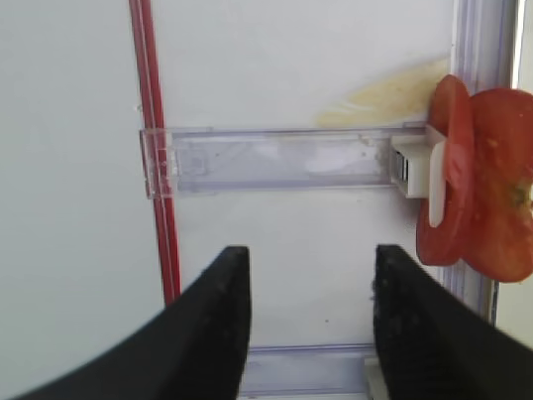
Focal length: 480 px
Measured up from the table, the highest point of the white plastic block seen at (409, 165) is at 4.4 centimeters.
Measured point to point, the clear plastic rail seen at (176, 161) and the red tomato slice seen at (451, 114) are 14.9 centimeters apart.
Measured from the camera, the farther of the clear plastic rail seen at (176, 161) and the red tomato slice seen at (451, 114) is the clear plastic rail.
